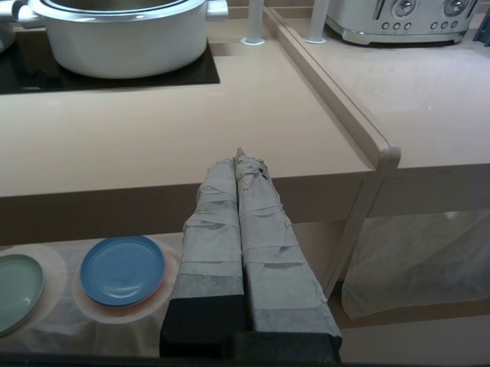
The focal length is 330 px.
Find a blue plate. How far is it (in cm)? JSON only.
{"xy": [121, 270], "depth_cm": 76.1}
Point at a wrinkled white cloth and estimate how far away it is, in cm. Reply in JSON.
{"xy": [443, 258], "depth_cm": 75.1}
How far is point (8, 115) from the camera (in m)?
0.509
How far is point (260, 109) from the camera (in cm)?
51.8
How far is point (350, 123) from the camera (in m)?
0.459
